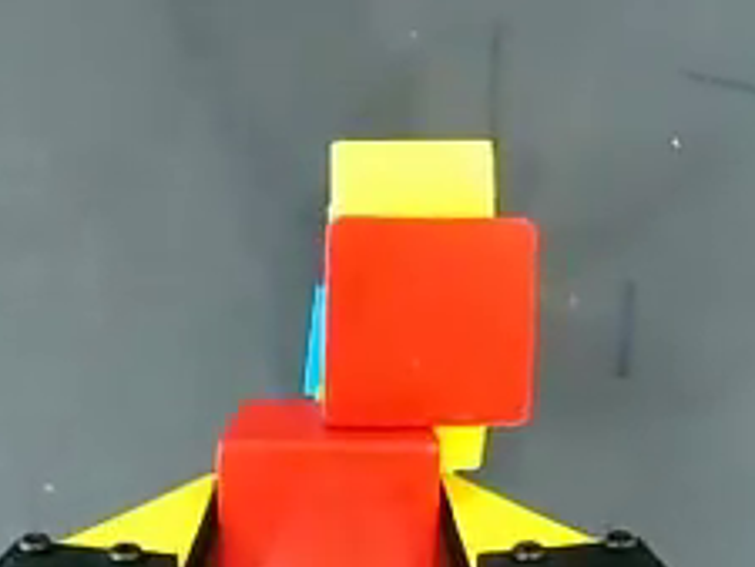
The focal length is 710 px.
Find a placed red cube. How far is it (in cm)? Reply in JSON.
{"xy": [431, 313], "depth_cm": 9.7}
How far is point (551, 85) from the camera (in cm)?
21.8
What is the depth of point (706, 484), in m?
0.213
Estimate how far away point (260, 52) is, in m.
0.218
